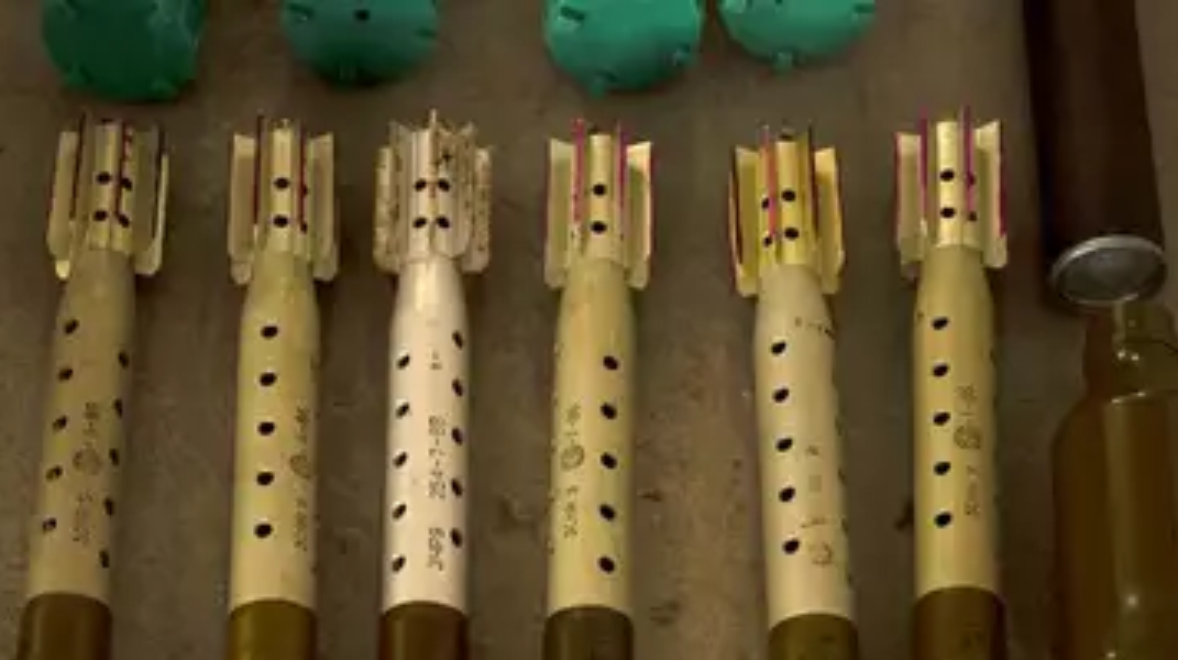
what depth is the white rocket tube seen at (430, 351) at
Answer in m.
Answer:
1.49 metres
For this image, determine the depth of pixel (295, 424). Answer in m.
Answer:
1.48 metres
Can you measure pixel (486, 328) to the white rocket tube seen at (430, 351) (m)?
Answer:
0.07 metres
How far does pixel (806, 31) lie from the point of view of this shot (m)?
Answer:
1.59 metres
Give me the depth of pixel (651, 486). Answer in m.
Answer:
1.51 metres
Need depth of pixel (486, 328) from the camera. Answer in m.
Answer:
1.55 metres
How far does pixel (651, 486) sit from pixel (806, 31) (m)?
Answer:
0.24 metres
